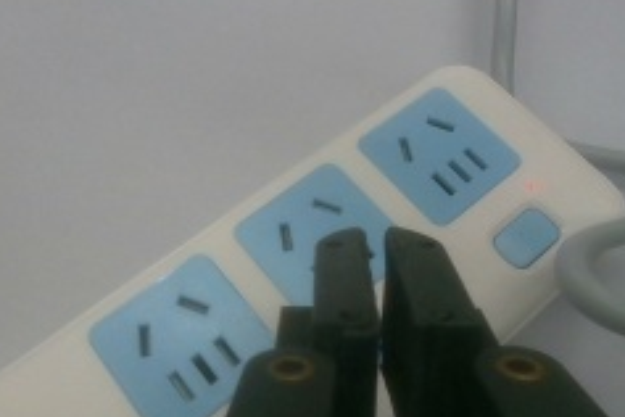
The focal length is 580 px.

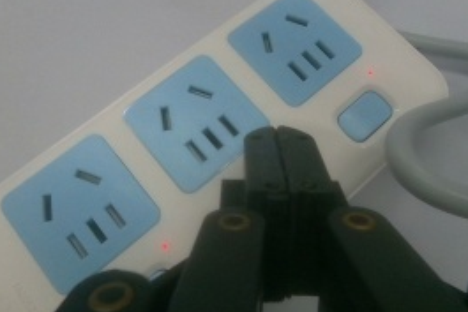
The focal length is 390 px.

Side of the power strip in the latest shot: left.
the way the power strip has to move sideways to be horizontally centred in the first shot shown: left.
